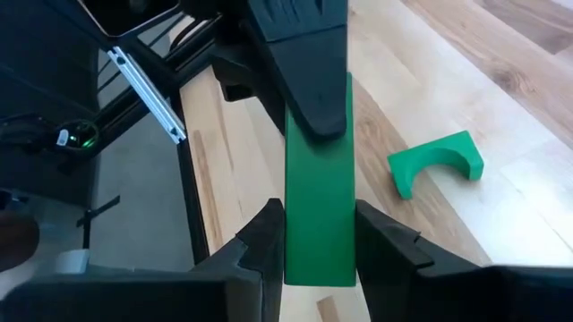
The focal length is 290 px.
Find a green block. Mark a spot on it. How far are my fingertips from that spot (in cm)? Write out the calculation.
Where the fingertips would meet: pixel (319, 212), depth ≈ 10.9 cm
Green block: pixel (319, 175), depth ≈ 9.9 cm
Ahead = object depth - fingertip depth = 9.9 - 10.9 = -1.0 cm
Right of the fingertips ≈ -0.1 cm
Down from the fingertips ≈ -1.4 cm
Distance = √(ahead² + right² + down²) = √((-1.0)² + (-0.1)² + (-1.4)²) = 1.7 cm
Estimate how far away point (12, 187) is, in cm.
144.9
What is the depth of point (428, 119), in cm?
25.8
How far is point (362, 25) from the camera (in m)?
0.339
